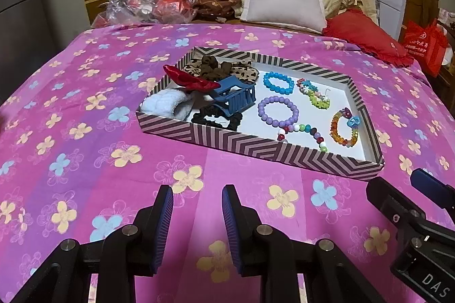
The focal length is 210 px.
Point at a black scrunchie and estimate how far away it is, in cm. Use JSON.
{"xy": [217, 119], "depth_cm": 29.4}
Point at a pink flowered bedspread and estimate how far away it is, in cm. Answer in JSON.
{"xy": [69, 127], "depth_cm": 31.2}
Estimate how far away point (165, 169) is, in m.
0.243
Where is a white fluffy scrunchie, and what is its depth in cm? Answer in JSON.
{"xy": [166, 105], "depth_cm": 25.1}
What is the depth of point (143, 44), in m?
0.556
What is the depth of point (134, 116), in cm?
31.5
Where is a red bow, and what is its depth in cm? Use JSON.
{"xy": [189, 78], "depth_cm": 26.7}
